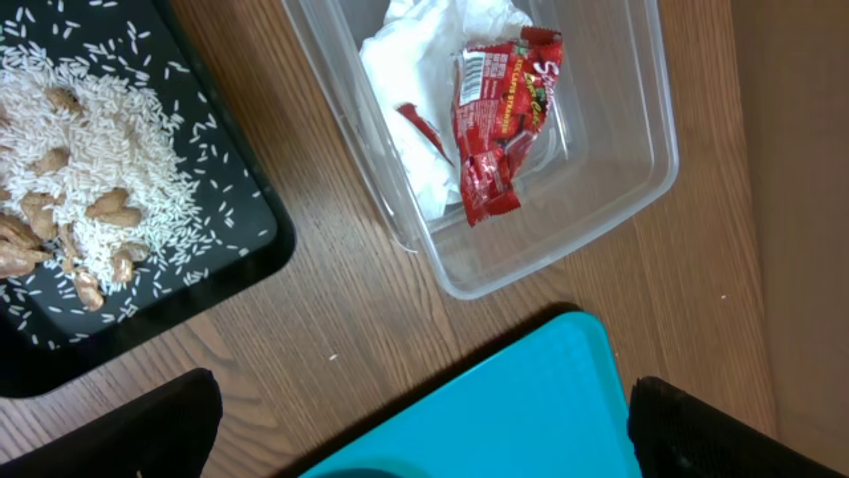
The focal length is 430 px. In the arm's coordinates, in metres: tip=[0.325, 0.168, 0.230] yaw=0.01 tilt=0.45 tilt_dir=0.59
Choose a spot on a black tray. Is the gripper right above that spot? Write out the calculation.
Black tray: pixel (81, 339)
Going straight down, the gripper lands at: (303, 220)
Offset right in the picture ≈ -0.143 m
Offset up in the picture ≈ -0.069 m
Picture right, in the arm's axes = (cos(yaw), sin(yaw)) = (cos(0.01), sin(0.01)) = (1.000, 0.010)
Picture up, in the arm's axes = (-sin(yaw), cos(yaw)) = (-0.010, 1.000)
Move = offset right * picture right + offset up * picture up = -0.143 * (1.000, 0.010) + (-0.069) * (-0.010, 1.000) = (-0.142, -0.070) m
New position = tip + move = (0.325, 0.168) + (-0.142, -0.070) = (0.183, 0.098) m
Distance to move = sqrt((-0.142)^2 + (-0.070)^2) = 0.158 m
Lined up (within 0.02 m)? 0.158 >= 0.02, so no
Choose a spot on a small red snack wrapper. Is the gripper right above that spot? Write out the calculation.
Small red snack wrapper: pixel (508, 72)
Going straight down, the gripper lands at: (303, 220)
Offset right in the picture ≈ 0.121 m
Offset up in the picture ≈ 0.099 m
Picture right, in the arm's axes = (cos(yaw), sin(yaw)) = (cos(0.01), sin(0.01)) = (1.000, 0.010)
Picture up, in the arm's axes = (-sin(yaw), cos(yaw)) = (-0.010, 1.000)
Move = offset right * picture right + offset up * picture up = 0.121 * (1.000, 0.010) + 0.099 * (-0.010, 1.000) = (0.120, 0.100) m
New position = tip + move = (0.325, 0.168) + (0.120, 0.100) = (0.445, 0.268) m
Distance to move = sqrt(0.120^2 + 0.100^2) = 0.156 m
Lined up (within 0.02 m)? 0.156 >= 0.02, so no
